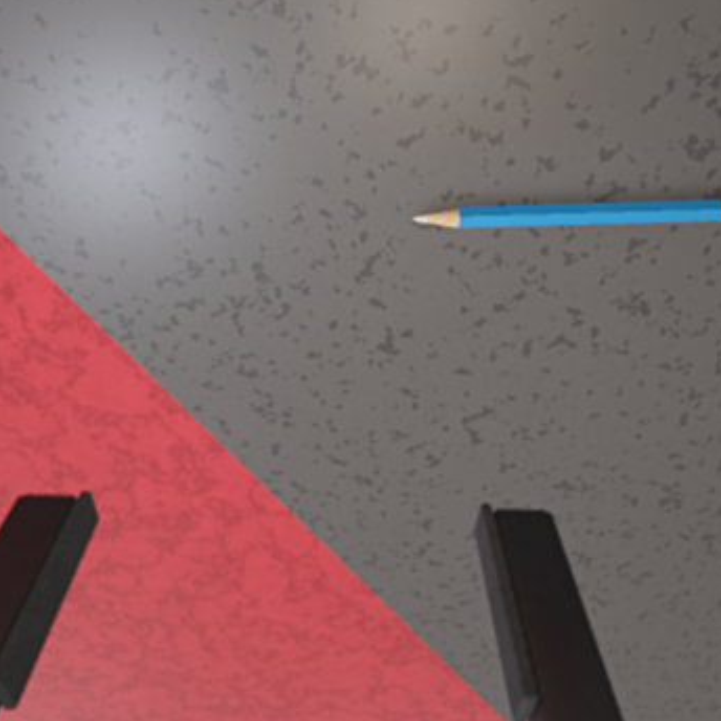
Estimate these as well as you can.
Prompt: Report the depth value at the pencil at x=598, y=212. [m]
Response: That's 0.212 meters.

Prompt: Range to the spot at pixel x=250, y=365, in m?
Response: 0.281 meters or so.

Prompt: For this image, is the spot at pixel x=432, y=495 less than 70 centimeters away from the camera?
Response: yes

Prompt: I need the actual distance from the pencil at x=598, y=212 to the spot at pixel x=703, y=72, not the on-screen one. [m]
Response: Estimated: 0.060 meters.

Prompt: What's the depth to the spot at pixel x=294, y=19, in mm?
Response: It's about 175 millimeters away.

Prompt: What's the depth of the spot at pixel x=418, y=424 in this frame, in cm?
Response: Approximately 30.6 centimeters.

